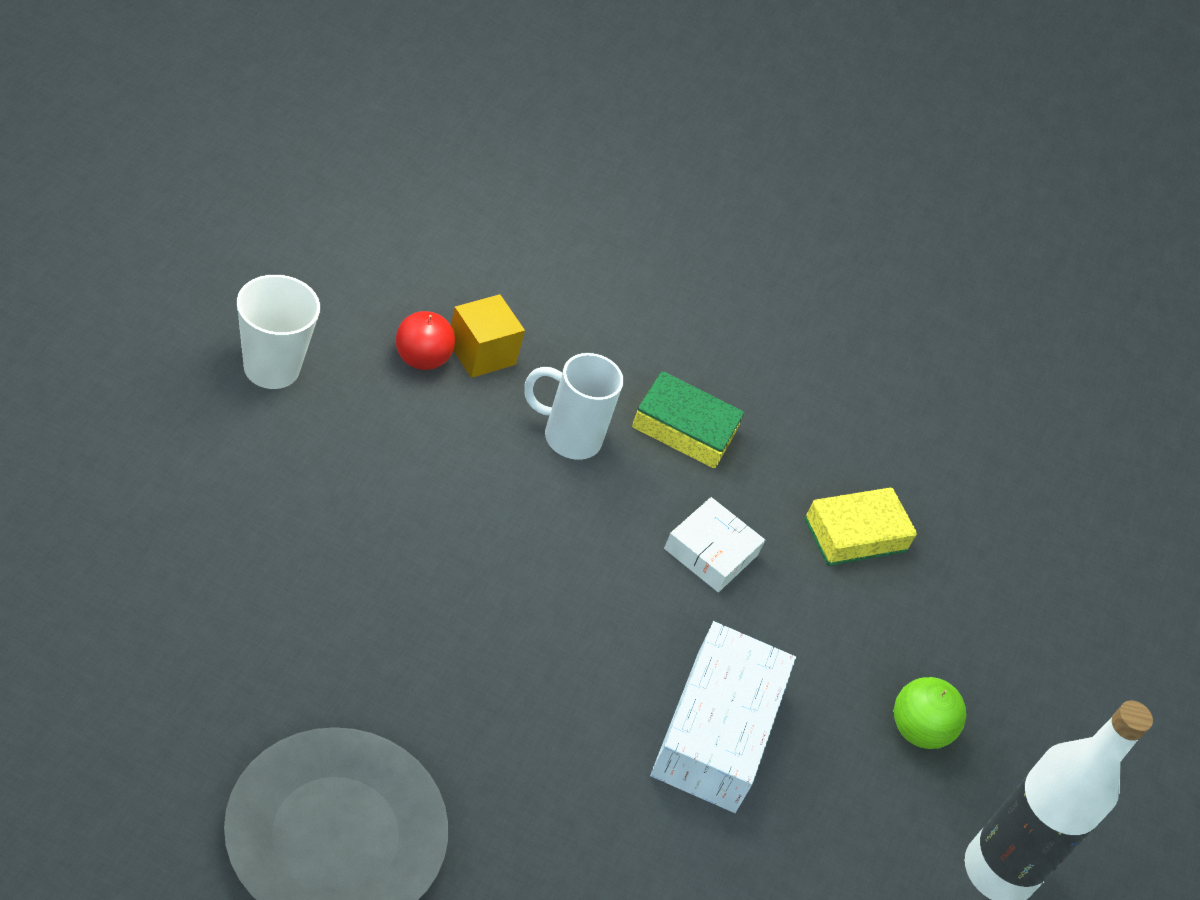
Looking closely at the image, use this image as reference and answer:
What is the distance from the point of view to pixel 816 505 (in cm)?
191.7

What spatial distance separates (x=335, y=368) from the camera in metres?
1.938

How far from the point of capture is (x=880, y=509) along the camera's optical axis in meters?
1.933

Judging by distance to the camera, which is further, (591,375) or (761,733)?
(591,375)

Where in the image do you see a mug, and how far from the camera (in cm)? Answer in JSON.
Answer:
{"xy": [579, 404], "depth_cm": 186.1}

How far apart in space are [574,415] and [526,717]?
0.350 metres

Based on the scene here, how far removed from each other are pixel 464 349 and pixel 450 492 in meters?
0.191

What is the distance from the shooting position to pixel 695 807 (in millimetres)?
1684

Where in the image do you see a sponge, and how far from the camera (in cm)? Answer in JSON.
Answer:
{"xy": [860, 526], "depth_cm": 191.0}

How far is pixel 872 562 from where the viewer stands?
1929mm

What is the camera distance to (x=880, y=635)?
6.125 feet

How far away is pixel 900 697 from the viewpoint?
5.798 feet

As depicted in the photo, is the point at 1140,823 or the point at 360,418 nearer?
the point at 1140,823

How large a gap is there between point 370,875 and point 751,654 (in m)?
0.440

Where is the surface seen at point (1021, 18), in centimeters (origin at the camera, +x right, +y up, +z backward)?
(65.9, 67.5, -269.2)

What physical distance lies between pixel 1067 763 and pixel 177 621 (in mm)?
854

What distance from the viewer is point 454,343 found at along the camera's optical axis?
1.950 meters

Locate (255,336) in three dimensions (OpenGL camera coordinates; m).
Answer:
(-0.365, 0.120, -1.824)
